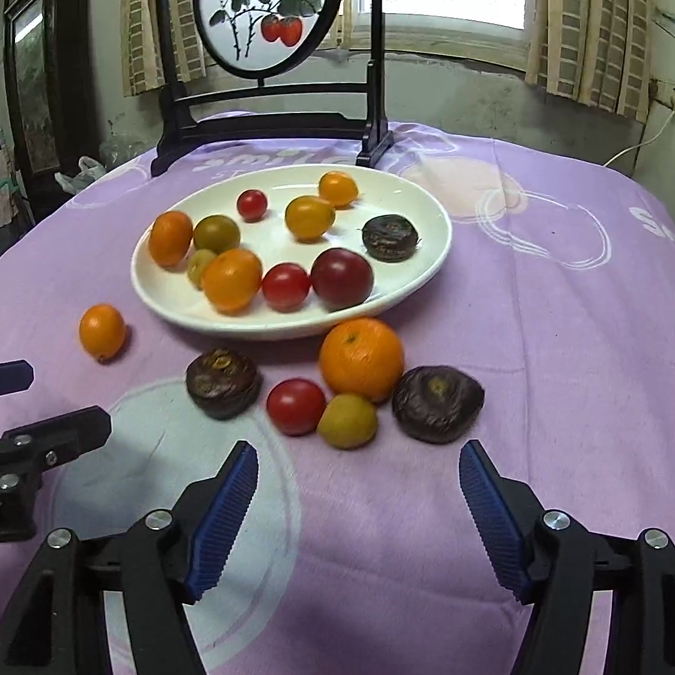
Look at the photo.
[request] Swinging the camera to the left, is the white oval plate at pixel 169,293 lost from view earlier or later than the middle of the current shot?
(1) earlier
(2) later
[reply] 2
[request] If we want the red tomato at pixel 296,404 and the dark fruit at pixel 436,402 less likely to touch, which way should the dark fruit at pixel 436,402 be nudged sideways in the picture, right or left?
(1) left
(2) right
[reply] 2
